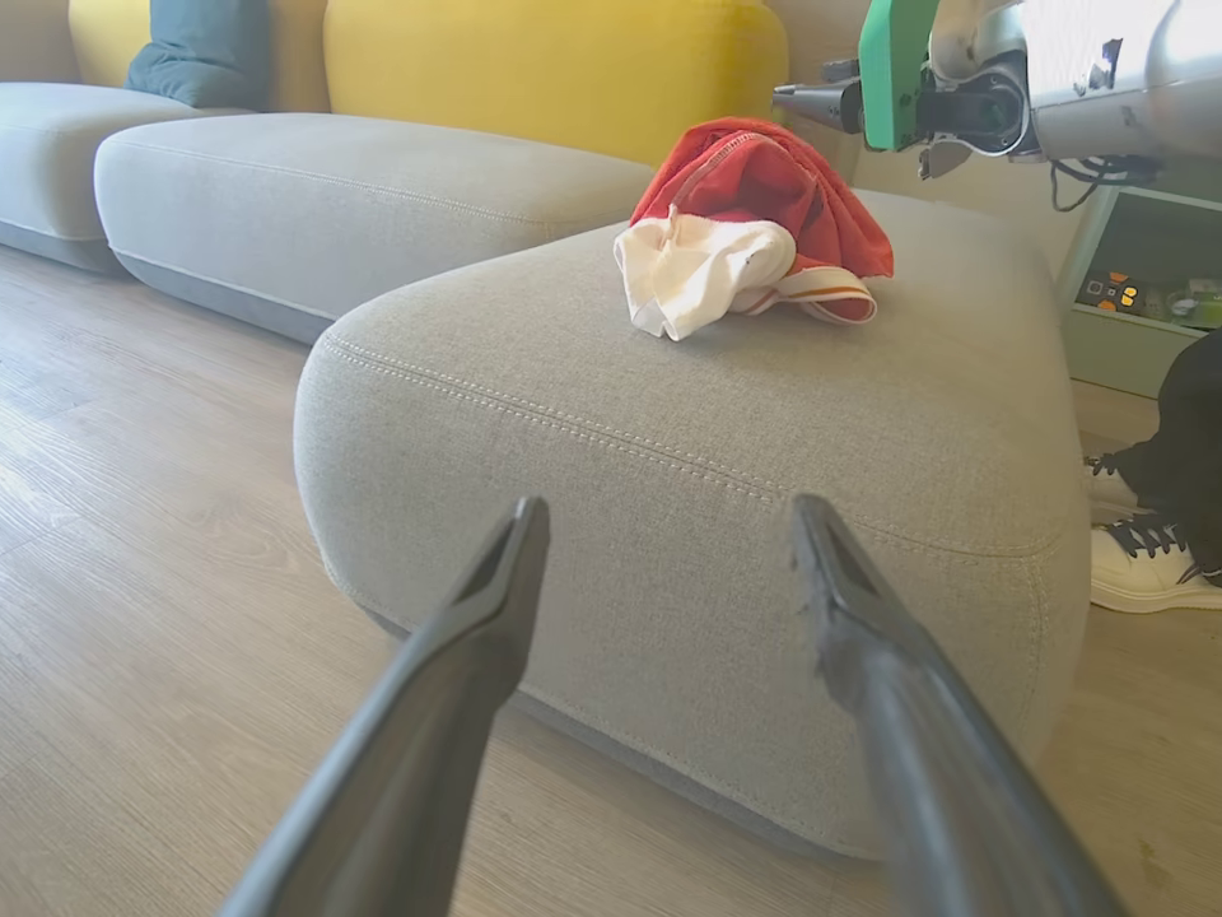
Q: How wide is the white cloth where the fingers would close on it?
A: about 0.113 m
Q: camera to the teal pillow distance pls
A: about 1.432 m
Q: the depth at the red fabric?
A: about 0.442 m
